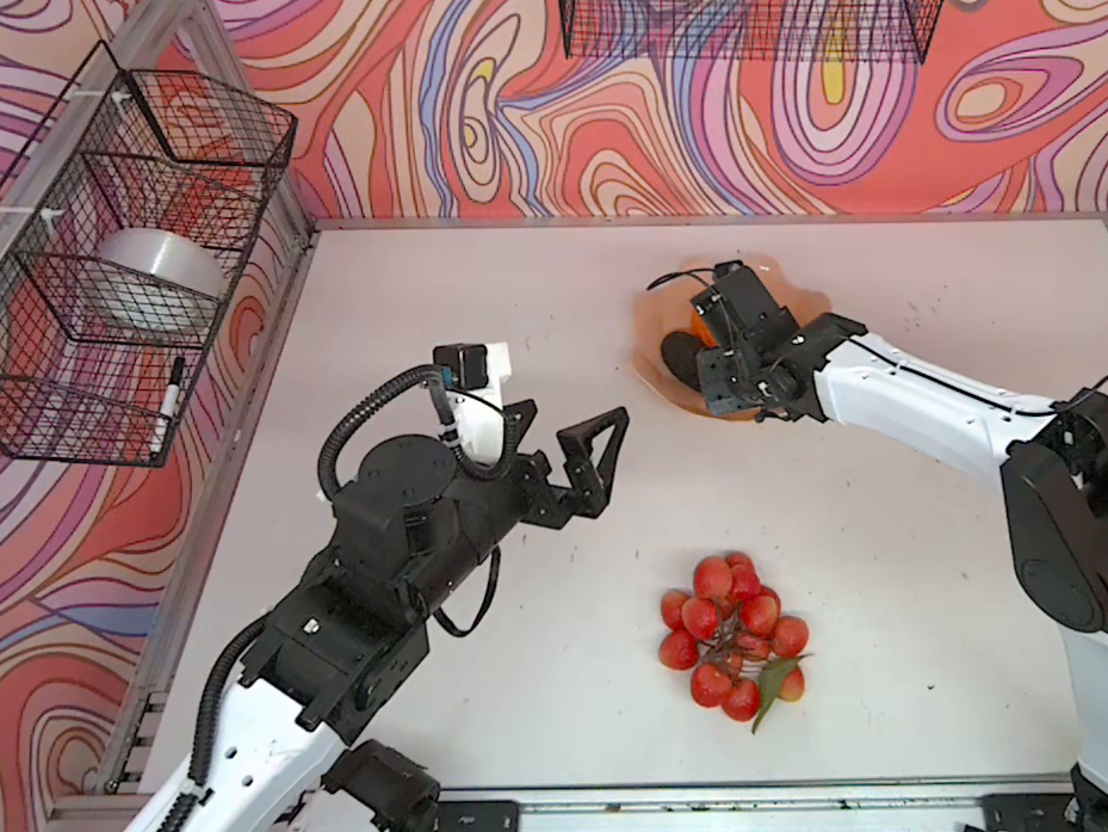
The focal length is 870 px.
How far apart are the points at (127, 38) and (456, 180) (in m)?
0.438
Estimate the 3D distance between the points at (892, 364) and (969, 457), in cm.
9.3
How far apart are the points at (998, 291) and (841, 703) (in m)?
0.586
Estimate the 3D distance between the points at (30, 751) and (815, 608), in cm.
70.8
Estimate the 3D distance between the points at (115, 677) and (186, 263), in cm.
43.4
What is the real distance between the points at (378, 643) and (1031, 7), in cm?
97.3
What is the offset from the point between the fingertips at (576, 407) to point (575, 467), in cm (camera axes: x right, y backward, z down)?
1.1, 9.7, 3.1
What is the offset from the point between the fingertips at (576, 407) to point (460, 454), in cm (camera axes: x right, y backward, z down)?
-6.7, 10.9, 1.9
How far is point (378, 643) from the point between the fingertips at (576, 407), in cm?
25.1
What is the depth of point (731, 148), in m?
1.197
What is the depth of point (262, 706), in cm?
48.7
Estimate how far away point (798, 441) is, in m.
1.012
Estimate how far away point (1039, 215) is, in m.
1.291
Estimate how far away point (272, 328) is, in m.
1.176
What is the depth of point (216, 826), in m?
0.449
